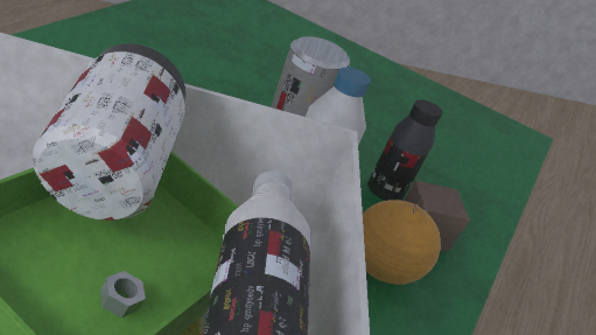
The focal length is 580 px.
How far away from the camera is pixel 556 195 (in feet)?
9.000

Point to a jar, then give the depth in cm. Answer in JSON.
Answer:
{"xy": [112, 133], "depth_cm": 34.5}

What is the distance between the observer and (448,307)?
1.813 ft

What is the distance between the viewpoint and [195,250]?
0.452 metres

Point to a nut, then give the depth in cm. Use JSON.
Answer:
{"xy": [125, 286], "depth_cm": 38.4}

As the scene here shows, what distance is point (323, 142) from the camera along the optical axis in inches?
20.40

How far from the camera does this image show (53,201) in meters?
0.423

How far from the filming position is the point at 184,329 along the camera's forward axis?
15.39 inches

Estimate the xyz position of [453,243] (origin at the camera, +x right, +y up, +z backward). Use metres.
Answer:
(0.157, -0.078, -0.611)

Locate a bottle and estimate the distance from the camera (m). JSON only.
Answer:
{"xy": [405, 152], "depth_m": 0.623}

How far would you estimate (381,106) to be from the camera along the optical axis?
0.839 m

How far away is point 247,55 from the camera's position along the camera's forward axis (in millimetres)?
847

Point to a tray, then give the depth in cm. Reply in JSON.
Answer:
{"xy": [72, 269], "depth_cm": 38.3}

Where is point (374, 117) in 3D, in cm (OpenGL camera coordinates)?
(10.3, 6.8, -80.8)
